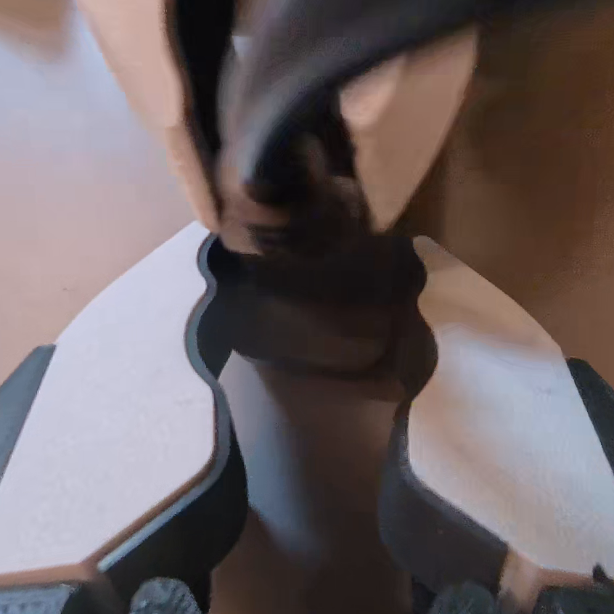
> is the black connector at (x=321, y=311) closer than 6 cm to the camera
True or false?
False
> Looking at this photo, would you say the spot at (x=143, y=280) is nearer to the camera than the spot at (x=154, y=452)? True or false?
False
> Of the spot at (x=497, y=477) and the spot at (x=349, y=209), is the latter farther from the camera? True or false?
True
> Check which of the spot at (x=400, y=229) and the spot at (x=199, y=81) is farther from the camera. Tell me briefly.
The spot at (x=400, y=229), it's more distant.
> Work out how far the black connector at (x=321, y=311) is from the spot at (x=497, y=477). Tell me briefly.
My estimate is 5.9 cm.
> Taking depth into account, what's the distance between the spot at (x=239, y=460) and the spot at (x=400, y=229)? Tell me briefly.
Roughly 8.9 cm in a straight line.
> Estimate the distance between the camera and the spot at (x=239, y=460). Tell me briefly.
Somewhere near 8.7 cm.
